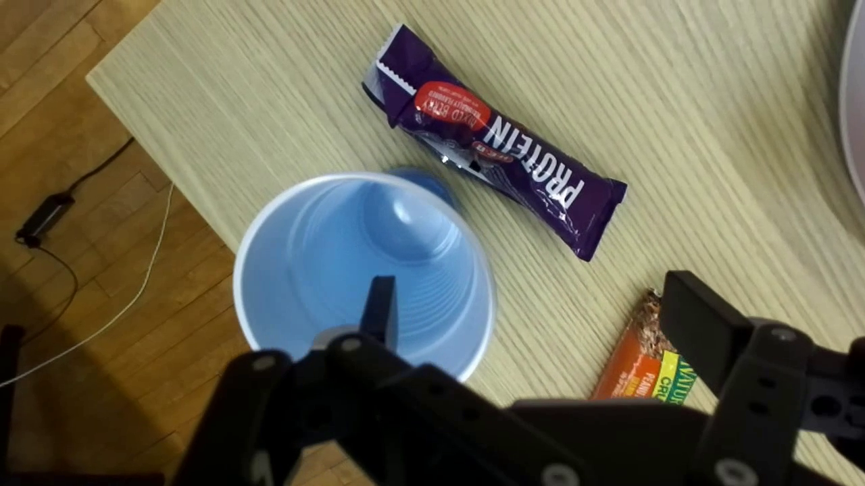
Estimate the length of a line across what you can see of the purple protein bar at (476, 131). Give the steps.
Real span ≈ 14.1 cm
Opposite edges: (375, 59), (608, 225)
Span in the image = √((608 - 375)² + (225 - 59)²) = 286 px
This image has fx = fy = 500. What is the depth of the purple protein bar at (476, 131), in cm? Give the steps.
Distance = focal length · real span / span in the image = 500 · 14.1 / 286 = 24.7 cm
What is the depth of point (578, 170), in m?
0.24
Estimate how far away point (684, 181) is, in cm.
26.7
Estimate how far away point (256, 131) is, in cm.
28.7
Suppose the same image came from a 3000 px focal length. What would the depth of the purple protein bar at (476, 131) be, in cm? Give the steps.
Distance = focal length · real span / span in the image = 3000 · 14.1 / 286 = 147.9 cm
